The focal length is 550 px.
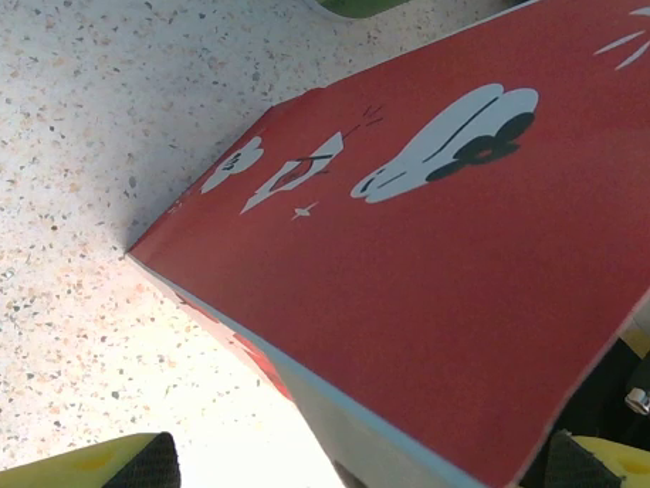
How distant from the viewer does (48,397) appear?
26.4 cm

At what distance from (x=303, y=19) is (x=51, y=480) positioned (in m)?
0.28

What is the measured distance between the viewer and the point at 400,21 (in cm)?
33.5

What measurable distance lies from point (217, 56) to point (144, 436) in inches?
9.51

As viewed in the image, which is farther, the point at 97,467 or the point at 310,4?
the point at 310,4

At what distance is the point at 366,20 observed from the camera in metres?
0.33

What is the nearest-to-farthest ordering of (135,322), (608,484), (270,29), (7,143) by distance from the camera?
(608,484) → (7,143) → (135,322) → (270,29)

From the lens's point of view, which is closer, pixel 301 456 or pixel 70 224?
pixel 70 224

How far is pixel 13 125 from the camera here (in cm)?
25.5

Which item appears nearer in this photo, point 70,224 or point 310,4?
point 70,224

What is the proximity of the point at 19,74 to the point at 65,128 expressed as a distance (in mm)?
29

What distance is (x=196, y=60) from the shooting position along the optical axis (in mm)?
287

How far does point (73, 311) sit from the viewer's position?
26.7 centimetres

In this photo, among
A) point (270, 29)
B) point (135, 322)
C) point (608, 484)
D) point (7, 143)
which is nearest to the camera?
point (608, 484)

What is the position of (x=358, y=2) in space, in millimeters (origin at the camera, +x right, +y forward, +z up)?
(17, 279, 121)

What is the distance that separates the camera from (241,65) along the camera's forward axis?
29.6cm

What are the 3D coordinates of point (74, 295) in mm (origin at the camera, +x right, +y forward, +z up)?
(-119, 267, -25)

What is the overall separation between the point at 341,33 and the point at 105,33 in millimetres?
125

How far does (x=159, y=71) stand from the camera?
28.0 cm

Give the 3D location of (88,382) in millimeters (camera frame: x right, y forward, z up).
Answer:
(-114, 271, -67)

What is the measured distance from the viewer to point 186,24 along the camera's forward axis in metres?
0.28

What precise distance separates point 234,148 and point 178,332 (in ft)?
0.33
